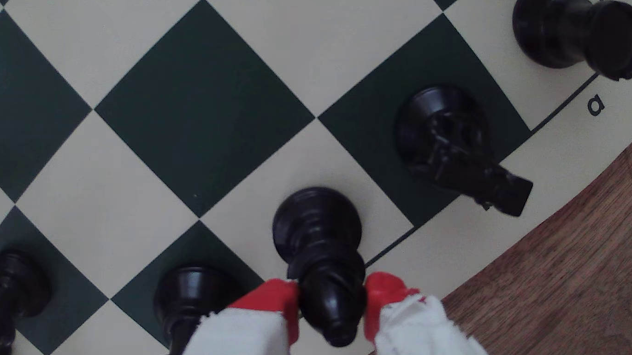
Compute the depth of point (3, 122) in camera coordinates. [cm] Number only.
12.2
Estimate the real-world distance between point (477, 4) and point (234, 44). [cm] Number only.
5.4
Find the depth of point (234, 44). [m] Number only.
0.118
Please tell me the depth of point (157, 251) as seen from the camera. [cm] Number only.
13.4
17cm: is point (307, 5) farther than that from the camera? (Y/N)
N
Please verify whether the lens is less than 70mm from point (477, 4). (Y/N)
N
